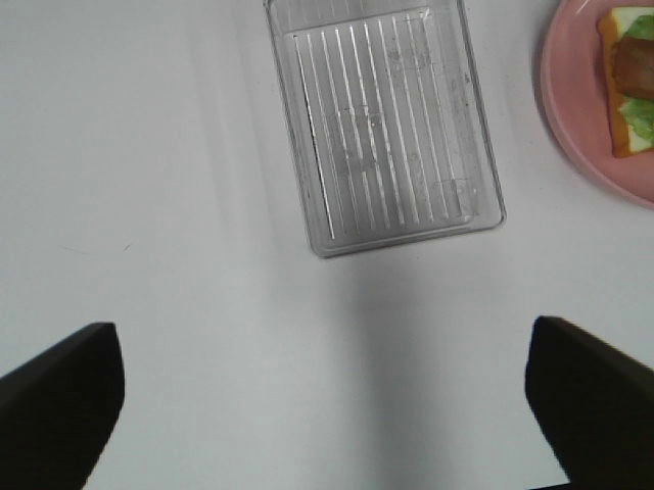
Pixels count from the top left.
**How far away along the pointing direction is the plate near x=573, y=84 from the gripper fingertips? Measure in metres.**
0.293 m.

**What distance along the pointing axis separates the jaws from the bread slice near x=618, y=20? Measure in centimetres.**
29.0 cm.

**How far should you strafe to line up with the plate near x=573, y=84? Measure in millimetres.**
192 mm to the right.

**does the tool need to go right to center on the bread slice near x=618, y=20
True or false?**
True.

